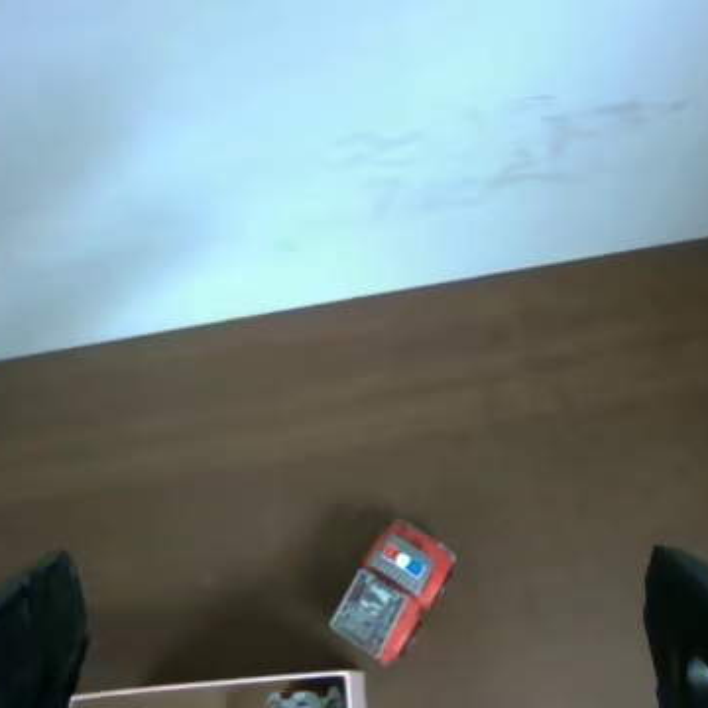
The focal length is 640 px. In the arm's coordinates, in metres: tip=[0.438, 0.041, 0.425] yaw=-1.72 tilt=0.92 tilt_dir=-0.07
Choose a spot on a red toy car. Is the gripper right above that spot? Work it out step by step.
Red toy car: pixel (402, 577)
Spot straight below the gripper: (406, 671)
Gap right in the image ≈ 0.000 m
Gap up in the image ≈ 0.058 m
Image right, in the arm's axes = (cos(yaw), sin(yaw)) = (cos(-1.72), sin(-1.72)) = (-0.149, -0.989)
Image up, in the arm's axes = (-sin(yaw), cos(yaw)) = (0.989, -0.149)
Move = gap right × image right + gap up × image up = 0.000 × (-0.149, -0.989) + 0.058 × (0.989, -0.149) = (0.057, -0.009) m
Target = tip + move = (0.438, 0.041) + (0.057, -0.009) = (0.495, 0.032) m
Length of the move = √(0.057² + (-0.009)²) = 0.058 m
Lined up (within 0.02 m)? 0.058 ≥ 0.02, so no
